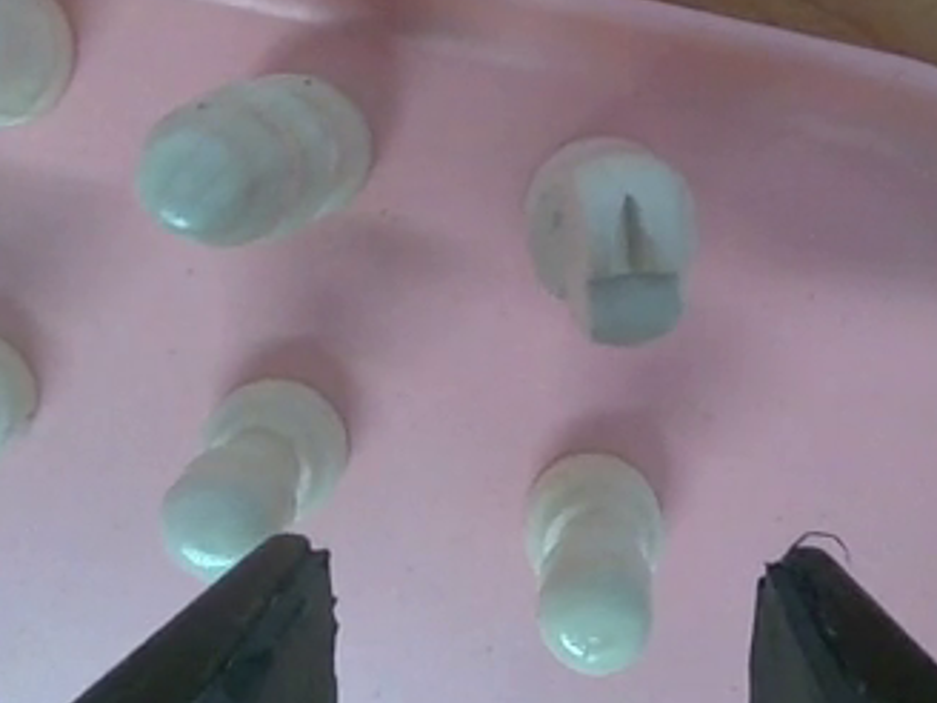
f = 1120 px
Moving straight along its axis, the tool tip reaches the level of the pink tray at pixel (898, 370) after 3.7 centimeters.
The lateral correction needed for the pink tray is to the right.
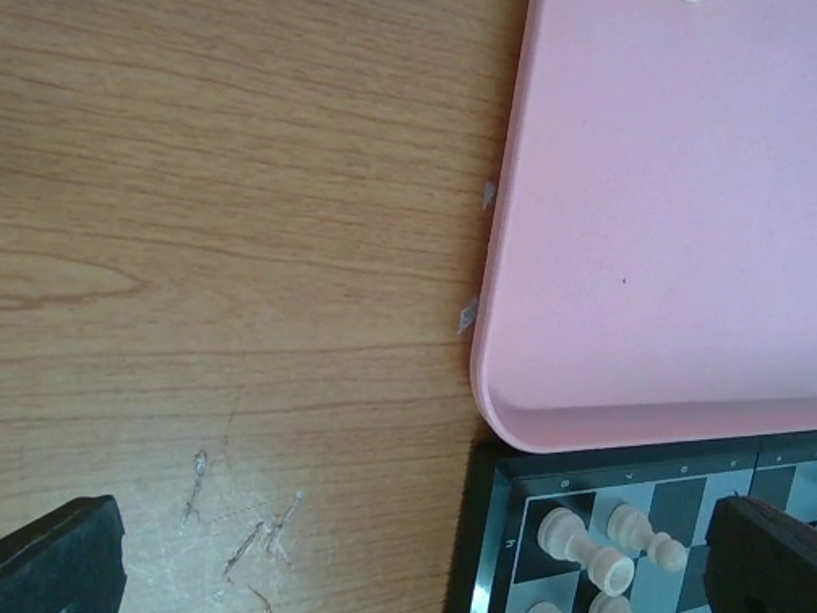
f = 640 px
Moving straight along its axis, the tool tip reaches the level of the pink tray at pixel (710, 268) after 16.5 centimeters.
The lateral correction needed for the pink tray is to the right.
